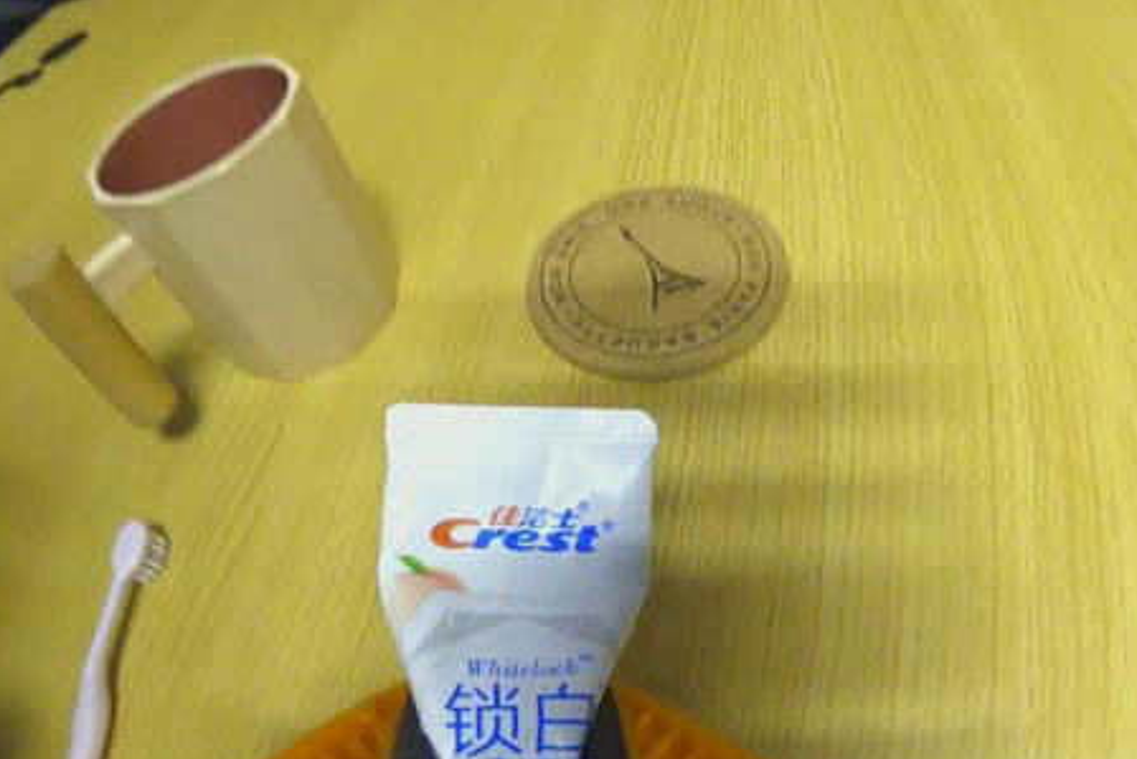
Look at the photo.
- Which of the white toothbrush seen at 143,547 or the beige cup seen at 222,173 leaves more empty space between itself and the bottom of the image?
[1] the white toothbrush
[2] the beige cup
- 2
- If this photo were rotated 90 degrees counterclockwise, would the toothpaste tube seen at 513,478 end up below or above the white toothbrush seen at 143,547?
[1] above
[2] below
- 1
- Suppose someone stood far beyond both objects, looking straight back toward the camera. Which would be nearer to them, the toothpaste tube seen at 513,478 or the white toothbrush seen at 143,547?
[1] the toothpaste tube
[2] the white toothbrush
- 2
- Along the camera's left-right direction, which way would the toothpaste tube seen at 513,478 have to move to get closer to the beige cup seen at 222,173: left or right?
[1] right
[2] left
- 2
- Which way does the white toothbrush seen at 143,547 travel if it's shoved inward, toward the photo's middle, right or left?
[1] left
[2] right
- 2
